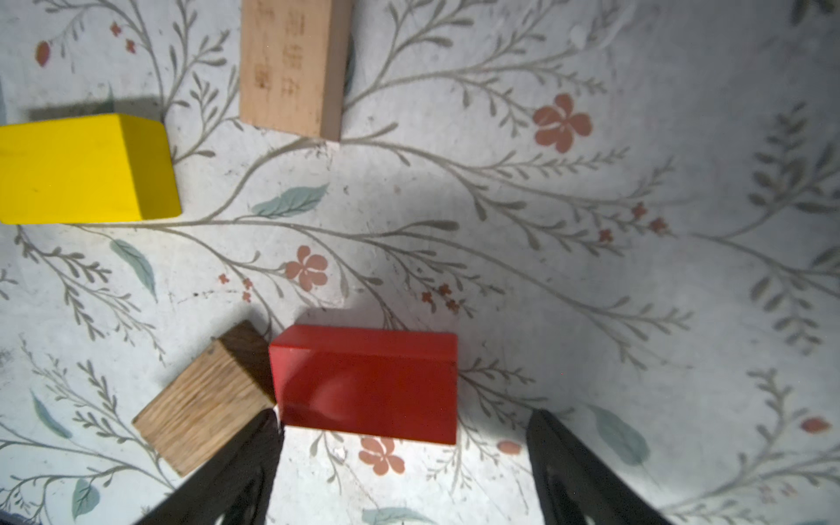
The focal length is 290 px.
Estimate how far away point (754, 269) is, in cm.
8.1
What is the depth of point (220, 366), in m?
0.099
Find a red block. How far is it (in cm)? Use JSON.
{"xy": [357, 379], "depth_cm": 9.1}
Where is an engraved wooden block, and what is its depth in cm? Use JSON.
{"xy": [295, 33], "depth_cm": 7.4}
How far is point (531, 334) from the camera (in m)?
0.095
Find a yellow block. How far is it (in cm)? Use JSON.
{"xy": [85, 168], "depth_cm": 9.1}
